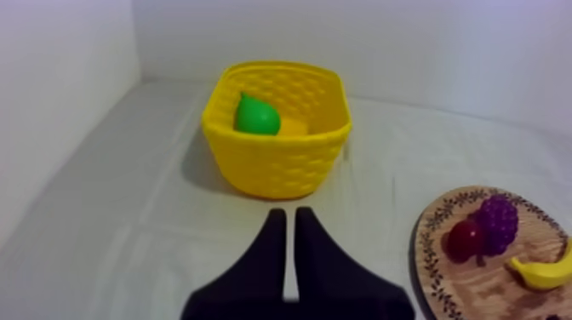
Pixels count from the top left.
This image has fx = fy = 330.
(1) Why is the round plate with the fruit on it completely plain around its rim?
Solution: It isn't plain; the rim has a dark leafy pattern running around it.
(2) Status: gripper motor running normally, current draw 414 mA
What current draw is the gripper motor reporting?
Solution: 414 mA
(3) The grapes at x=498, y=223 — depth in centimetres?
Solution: In this image, the depth of the grapes at x=498, y=223 is roughly 37.0 centimeters.
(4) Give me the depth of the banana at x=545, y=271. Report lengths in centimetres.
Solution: The picture puts the banana at x=545, y=271 at a depth of 32.4 centimeters.
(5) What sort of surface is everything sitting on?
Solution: Everything sits on a pale, whitish-grey flat surface with plain white walls around it.
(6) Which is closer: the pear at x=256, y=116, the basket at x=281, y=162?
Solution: Of the pear at x=256, y=116 and the basket at x=281, y=162, the lower depth value goes to the basket.
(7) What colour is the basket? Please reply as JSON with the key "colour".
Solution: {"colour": "yellow"}
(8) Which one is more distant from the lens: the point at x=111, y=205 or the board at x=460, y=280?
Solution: Of the point at x=111, y=205 and the board at x=460, y=280, the more remote from the camera is the point at x=111, y=205.
